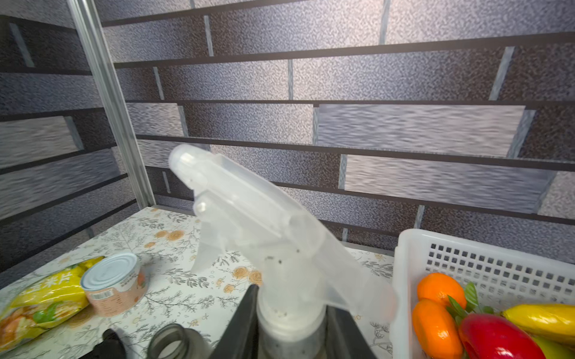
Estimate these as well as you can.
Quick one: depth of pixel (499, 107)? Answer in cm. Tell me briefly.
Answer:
The distance between the lens and pixel (499, 107) is 33.5 centimeters.
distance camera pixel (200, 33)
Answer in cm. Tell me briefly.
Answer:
The z-distance from the camera to pixel (200, 33) is 43.9 centimeters.
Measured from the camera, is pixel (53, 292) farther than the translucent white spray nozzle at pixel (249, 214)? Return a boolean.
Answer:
True
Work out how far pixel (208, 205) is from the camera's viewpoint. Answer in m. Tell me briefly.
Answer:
Pixel (208, 205) is at a depth of 0.078 meters.
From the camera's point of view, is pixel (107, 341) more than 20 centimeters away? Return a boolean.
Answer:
True
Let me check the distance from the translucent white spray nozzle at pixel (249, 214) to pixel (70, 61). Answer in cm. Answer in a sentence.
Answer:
Measured in 3D, the distance from the translucent white spray nozzle at pixel (249, 214) to pixel (70, 61) is 71.1 centimeters.
